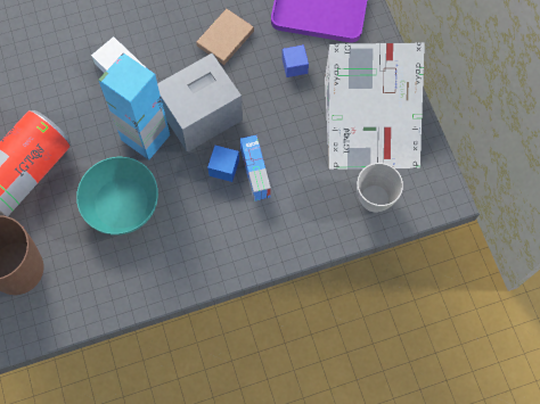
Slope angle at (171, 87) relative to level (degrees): 0 deg
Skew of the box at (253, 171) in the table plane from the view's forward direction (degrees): 16 deg
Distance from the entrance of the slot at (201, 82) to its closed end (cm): 0.5 cm
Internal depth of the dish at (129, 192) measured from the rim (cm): 3.3 cm
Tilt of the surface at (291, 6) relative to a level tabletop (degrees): 0 deg
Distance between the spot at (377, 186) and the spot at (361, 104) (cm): 10.2 cm
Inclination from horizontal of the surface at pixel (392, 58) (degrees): 37 deg
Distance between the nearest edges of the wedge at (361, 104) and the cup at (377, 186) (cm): 2.3 cm
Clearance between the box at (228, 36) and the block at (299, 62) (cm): 5.3 cm
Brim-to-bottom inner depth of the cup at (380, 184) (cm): 5.2 cm
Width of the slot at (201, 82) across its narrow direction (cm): 1.4 cm
